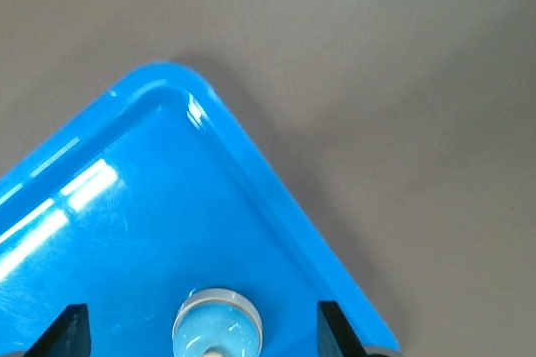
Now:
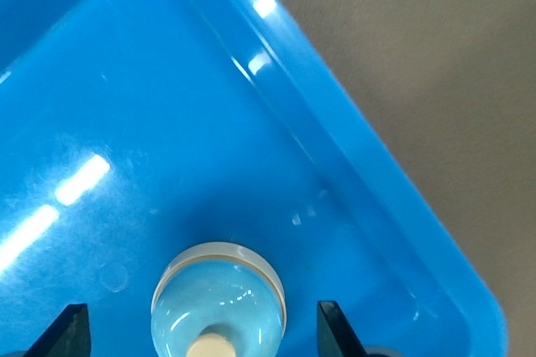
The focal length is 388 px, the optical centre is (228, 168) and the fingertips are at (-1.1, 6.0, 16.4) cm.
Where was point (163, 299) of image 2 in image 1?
[181, 327]
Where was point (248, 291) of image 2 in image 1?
[236, 324]
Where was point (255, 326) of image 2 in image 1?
[240, 347]
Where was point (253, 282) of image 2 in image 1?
[240, 318]
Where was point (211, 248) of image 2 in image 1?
[214, 294]
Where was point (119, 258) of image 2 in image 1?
[150, 297]
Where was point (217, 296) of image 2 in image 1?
[216, 327]
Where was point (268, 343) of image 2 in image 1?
out of view
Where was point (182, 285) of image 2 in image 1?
[194, 319]
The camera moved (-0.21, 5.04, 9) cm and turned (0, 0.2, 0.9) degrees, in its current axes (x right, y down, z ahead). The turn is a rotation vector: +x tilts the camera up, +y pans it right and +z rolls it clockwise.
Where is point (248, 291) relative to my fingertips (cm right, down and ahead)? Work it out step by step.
In image 1: (236, 324)
Lens distortion: small
Without the rotation = (236, 324) rotated by (0, -0.2, -0.9) degrees = (237, 324)
Shift in y = 324 − 291 = 33 px
Pixels from centre = 324 − 168 = 156 px
Depth = (focal length × move down − pixels from centre × move ahead) ÷ shift = (388 × 5.04 − 156 × 9) ÷ 33 = (1955.52 − 1404) ÷ 33 = 551.52 ÷ 33 = 16.7 cm
Right of the camera = (x − centre x) × depth ÷ focal length = (248 − 228) × 16.7 ÷ 388 = 0.9 cm
Down from the camera = (y − centre y) × depth ÷ focal length = (291 − 168) × 16.7 ÷ 388 = 5.3 cm
From the fingertips = (right, down, depth) − fingertips = (0.9, 5.3, 16.7) − (-1.1, 6.0, 16.4) = (2.0, -0.7, 0.3) cm
If I closed now, would that point be between the fingertips? maybe
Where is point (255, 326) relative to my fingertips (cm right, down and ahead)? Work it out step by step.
In image 1: (240, 347)
Lens distortion: small
Without the rotation = (240, 347) rotated by (0, -0.2, -0.9) degrees = (241, 347)
Shift in y = 347 − 326 = 21 px
Pixels from centre = 347 − 168 = 179 px
Depth = (focal length × move down − pixels from centre × move ahead) ÷ shift = (388 × 5.04 − 179 × 9) ÷ 21 = (1955.52 − 1611) ÷ 21 = 344.52 ÷ 21 = 16.4 cm
Right of the camera = (x − centre x) × depth ÷ focal length = (255 − 228) × 16.4 ÷ 388 = 1.1 cm
Down from the camera = (y − centre y) × depth ÷ focal length = (326 − 168) × 16.4 ÷ 388 = 6.7 cm
From the fingertips = (right, down, depth) − fingertips = (1.1, 6.7, 16.4) − (-1.1, 6.0, 16.4) = (2.2, 0.7, 0.0) cm
If I closed now, would that point be between the fingertips? maybe
